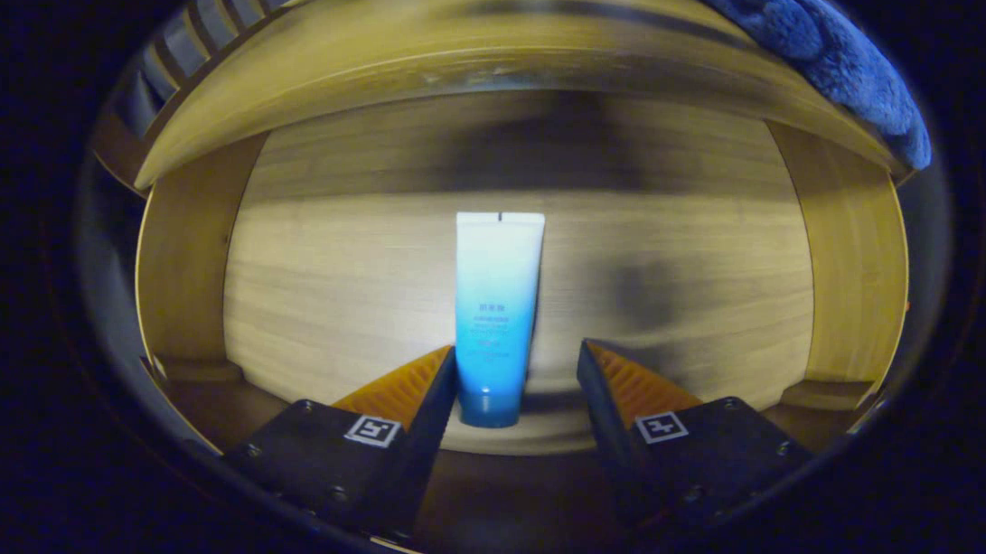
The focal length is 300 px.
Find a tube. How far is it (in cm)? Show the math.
Position in the image: (498, 310)
Edge pixels: (455, 319), (535, 321)
Size in the image = √((535 − 455)² + (321 − 319)²) = 80 px
Actual size ≈ 3.6 cm
Depth = focal length × actual size / size in the image = 300 × 3.6 / 80 = 13.5 cm
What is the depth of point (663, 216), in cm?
16.5
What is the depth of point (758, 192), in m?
0.168
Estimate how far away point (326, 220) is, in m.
0.174
